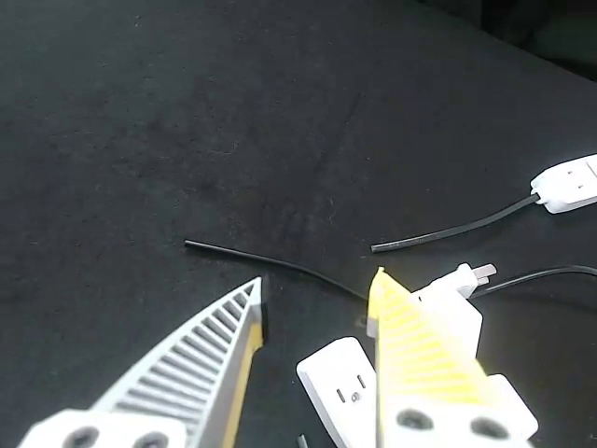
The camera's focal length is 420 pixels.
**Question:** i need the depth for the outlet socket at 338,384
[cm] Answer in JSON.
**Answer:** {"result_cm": 19.0}

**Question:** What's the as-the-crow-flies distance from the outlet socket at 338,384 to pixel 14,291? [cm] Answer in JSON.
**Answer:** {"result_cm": 15.7}

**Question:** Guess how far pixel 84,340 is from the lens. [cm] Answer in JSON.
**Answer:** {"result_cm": 19.8}

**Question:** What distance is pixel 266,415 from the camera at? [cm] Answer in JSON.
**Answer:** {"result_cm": 19.7}

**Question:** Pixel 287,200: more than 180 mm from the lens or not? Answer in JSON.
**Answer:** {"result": true}

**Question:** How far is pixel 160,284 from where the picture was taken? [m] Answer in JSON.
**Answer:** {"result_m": 0.216}

